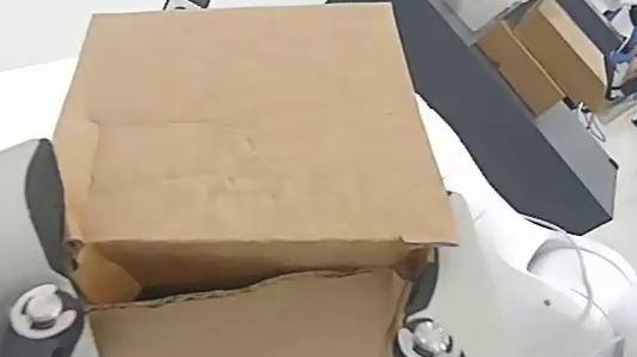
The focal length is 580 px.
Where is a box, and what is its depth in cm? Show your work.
Position in the image: (254, 189)
Edges: (68, 214), (445, 192)
Size in pixels = sqrt((445 - 68)^2 + (214 - 192)^2) = 378 px
True size: about 7.2 cm
Distance = focal length * true size / size in pixels = 580 * 7.2 / 378 = 11.0 cm
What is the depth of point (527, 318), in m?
0.495
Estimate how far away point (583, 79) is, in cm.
114.7
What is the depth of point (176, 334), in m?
0.119
